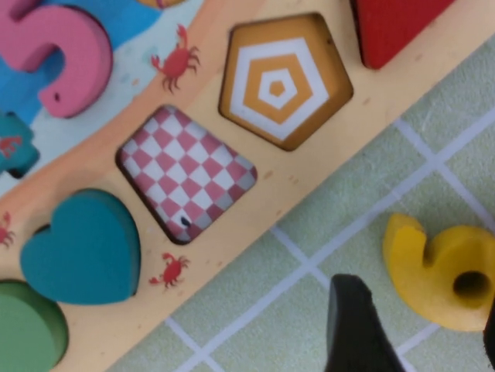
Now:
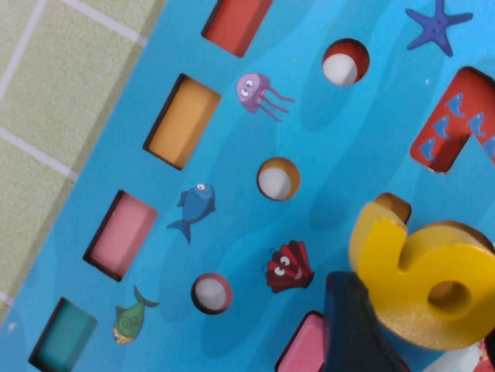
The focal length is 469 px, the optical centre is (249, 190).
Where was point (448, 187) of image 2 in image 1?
out of view
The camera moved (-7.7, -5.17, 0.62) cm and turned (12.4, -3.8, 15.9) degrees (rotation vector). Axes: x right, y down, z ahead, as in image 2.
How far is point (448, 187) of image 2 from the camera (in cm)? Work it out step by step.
Match in image 1: out of view, so can't triangulate
Depth ≈ 11.9 cm
